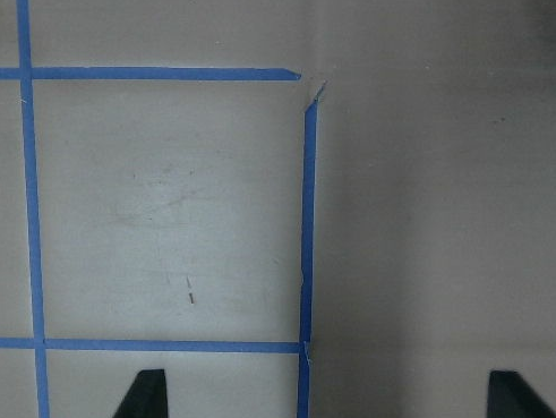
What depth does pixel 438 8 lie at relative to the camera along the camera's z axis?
0.432 m

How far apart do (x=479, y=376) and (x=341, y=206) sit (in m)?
0.199

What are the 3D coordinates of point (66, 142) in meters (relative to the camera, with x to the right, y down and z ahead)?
(-0.181, -0.057, 0.448)

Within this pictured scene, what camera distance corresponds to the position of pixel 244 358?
47.1 cm

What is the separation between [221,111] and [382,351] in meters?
0.255

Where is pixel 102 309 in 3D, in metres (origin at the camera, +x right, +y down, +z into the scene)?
(-0.157, 0.090, 0.466)

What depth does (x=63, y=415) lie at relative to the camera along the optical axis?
18.89 inches

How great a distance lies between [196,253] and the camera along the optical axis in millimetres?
459

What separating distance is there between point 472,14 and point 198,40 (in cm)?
22.7

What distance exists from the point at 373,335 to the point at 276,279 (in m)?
0.100

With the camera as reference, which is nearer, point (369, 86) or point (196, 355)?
point (369, 86)

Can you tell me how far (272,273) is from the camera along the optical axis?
461 mm

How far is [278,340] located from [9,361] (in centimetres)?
24.5

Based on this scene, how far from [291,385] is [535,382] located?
0.719 ft

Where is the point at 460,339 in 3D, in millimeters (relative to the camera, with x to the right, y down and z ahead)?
(162, 116, 467)

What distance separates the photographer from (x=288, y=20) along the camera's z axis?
434 mm

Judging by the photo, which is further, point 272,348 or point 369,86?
point 272,348

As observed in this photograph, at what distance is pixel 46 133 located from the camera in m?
0.447

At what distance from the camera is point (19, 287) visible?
46.4 centimetres

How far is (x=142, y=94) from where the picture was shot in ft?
1.451

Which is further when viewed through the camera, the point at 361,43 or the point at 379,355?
the point at 379,355
